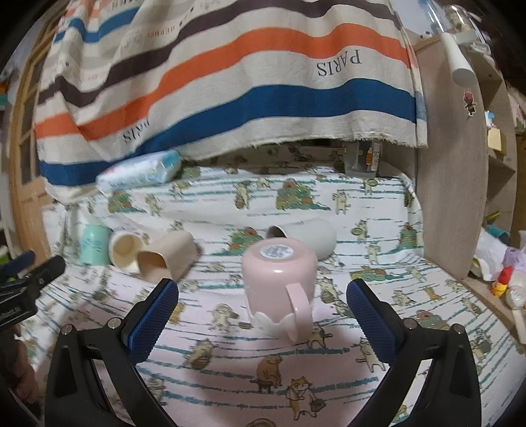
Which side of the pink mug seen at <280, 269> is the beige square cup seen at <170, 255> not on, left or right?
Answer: right
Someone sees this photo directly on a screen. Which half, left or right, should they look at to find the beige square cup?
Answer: left
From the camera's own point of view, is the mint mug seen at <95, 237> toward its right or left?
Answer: left
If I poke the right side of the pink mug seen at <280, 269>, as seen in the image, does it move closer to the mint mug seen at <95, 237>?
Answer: yes
